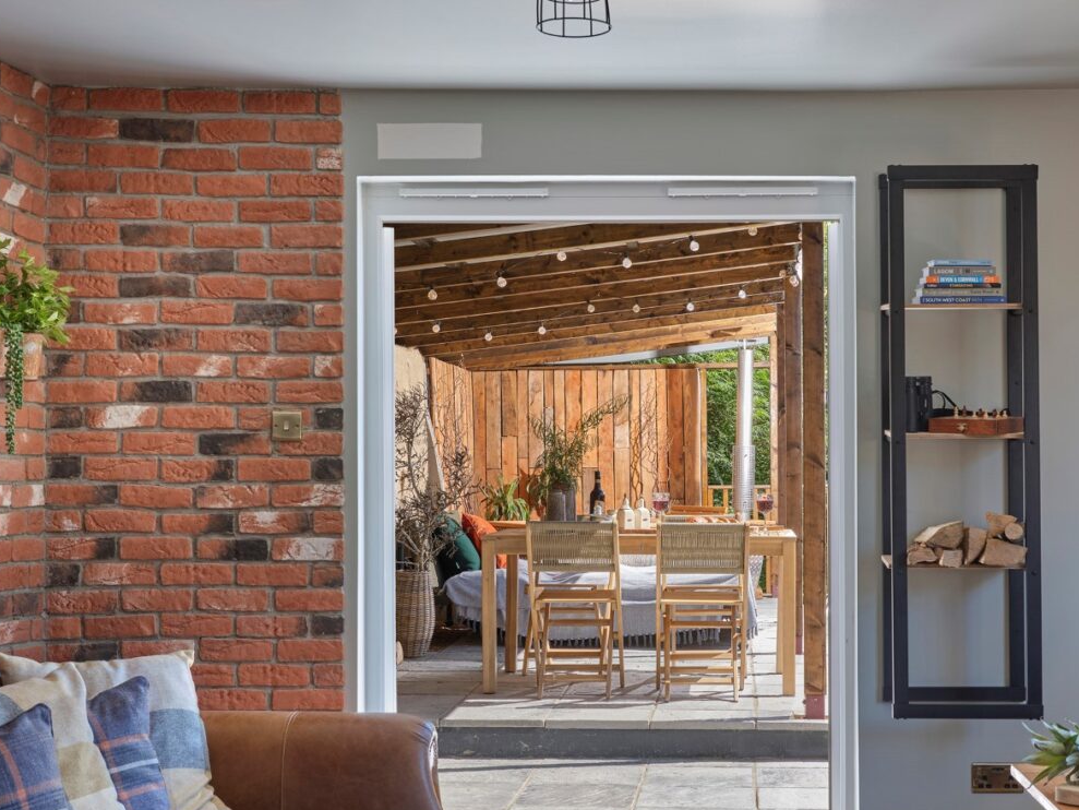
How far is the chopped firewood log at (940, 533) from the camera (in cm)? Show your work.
Edge pixels: (914, 539), (965, 533)
True size ≈ 14.5 cm
Size in the image = √((965 − 914)² + (539 − 533)²) = 51 px
Focal length ≈ 1310 px
Depth = focal length × true size / size in the image = 1310 × 14.5 / 51 = 372.5 cm
